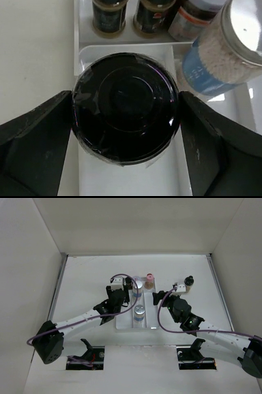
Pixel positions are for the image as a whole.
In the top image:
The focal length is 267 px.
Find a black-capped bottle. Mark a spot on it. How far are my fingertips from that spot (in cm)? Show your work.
Where the fingertips would meet: at (125, 98), depth ≈ 14.9 cm
Black-capped bottle: at (126, 107), depth ≈ 13.1 cm
Ahead = object depth - fingertip depth = 13.1 - 14.9 = -1.8 cm
Right of the fingertips ≈ 0.1 cm
Down from the fingertips ≈ 0.3 cm
Distance = √(ahead² + right² + down²) = √((-1.8)² + 0.1² + 0.3²) = 1.8 cm
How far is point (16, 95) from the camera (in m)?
0.29
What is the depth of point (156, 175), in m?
0.28
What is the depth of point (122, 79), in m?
0.14
